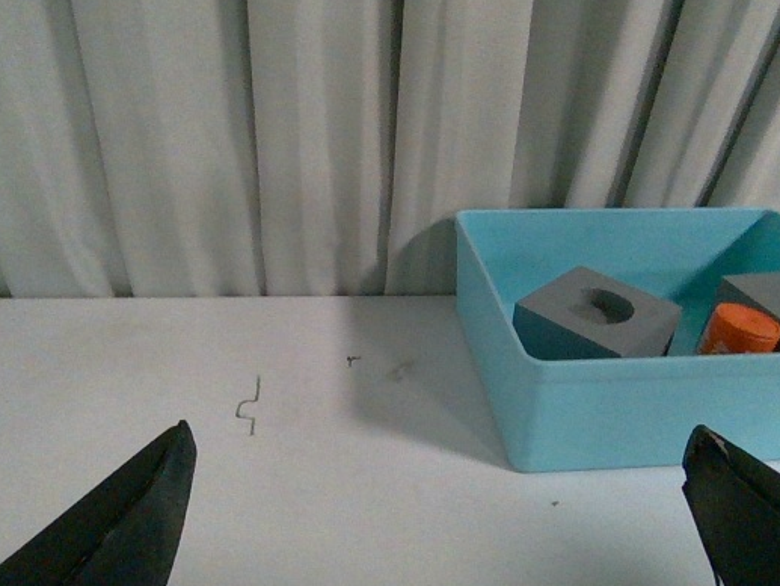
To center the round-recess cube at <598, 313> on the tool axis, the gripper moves 0.165 m right and 0.166 m down.
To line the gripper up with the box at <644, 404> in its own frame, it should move 0.166 m right and 0.177 m down.
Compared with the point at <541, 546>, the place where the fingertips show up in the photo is higher.
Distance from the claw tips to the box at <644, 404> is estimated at 0.329 m.
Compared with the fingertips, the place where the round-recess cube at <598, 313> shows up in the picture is higher.
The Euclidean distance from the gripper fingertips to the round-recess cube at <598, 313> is 0.395 m.
